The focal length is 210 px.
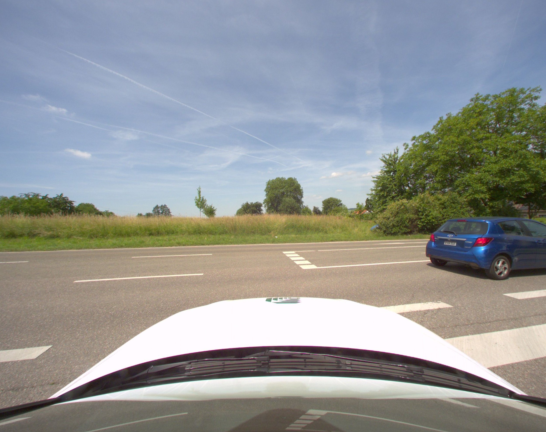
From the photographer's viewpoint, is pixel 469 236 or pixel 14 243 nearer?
pixel 469 236

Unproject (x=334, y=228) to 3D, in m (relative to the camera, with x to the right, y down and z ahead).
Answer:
(4.70, 0.92, 15.99)

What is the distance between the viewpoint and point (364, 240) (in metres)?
13.5

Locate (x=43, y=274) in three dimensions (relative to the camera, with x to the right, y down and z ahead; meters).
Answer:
(-6.13, 1.56, 5.91)

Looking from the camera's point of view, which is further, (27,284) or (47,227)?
(47,227)

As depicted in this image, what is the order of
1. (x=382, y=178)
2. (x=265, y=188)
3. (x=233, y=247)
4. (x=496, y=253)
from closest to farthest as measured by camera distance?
(x=496, y=253) < (x=233, y=247) < (x=382, y=178) < (x=265, y=188)

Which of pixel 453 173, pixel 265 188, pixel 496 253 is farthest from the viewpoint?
pixel 265 188

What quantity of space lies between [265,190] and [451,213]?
65.6m

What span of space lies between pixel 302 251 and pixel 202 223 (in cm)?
778

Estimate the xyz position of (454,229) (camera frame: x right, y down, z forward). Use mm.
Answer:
(5699, 409, 6440)

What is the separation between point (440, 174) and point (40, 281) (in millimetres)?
23877

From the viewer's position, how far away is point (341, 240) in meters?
13.4

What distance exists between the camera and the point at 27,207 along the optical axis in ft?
145

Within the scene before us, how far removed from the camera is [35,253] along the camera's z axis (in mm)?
9899

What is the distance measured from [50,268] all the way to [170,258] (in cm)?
318

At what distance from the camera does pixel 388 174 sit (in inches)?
999

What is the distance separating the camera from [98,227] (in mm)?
13155

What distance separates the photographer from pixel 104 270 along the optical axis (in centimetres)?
622

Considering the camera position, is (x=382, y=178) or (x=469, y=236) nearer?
(x=469, y=236)

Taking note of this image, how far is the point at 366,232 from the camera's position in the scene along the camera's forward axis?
51.3 feet

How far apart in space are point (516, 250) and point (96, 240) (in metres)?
17.3

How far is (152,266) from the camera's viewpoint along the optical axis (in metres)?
6.57

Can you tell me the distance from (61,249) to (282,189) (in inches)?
2580
